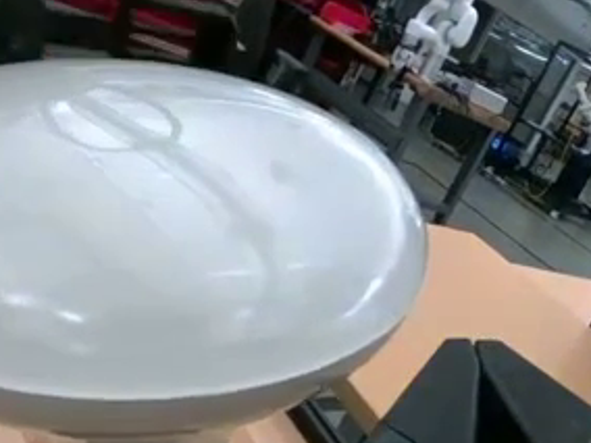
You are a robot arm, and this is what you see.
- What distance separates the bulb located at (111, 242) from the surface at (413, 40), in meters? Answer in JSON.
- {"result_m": 3.360}
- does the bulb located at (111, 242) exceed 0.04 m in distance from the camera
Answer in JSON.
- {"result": true}
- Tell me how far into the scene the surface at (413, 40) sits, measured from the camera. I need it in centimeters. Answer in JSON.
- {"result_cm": 328.5}
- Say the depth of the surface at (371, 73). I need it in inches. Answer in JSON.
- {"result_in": 148.2}
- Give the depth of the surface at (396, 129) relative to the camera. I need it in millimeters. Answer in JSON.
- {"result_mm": 3517}
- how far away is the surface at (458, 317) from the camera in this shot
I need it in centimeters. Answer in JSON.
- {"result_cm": 99.0}
